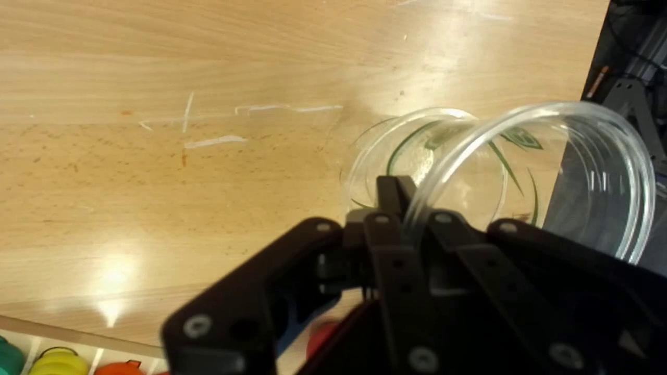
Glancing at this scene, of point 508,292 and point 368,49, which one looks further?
point 368,49

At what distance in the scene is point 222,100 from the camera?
0.840 ft

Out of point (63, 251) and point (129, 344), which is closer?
point (63, 251)

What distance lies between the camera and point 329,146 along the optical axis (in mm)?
289

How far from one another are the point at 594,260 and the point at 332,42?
0.682 feet

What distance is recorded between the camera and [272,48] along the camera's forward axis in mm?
252

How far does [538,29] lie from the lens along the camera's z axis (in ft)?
0.98

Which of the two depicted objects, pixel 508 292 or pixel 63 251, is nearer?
pixel 508 292

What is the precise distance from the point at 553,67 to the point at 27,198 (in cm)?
40.0

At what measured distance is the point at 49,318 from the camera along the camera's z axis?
28.0 centimetres

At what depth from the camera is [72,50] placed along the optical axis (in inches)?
8.79

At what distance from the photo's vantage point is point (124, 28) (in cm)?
22.6

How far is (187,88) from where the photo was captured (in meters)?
0.25

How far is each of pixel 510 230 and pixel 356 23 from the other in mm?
191

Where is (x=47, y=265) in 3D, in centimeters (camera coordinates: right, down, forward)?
(-20.2, 5.8, 26.5)

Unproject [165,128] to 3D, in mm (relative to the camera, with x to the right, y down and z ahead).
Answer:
(-114, -36, 253)

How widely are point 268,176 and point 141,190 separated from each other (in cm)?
8.7

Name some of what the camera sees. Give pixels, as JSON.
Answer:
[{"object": "held cup", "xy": [594, 141]}]
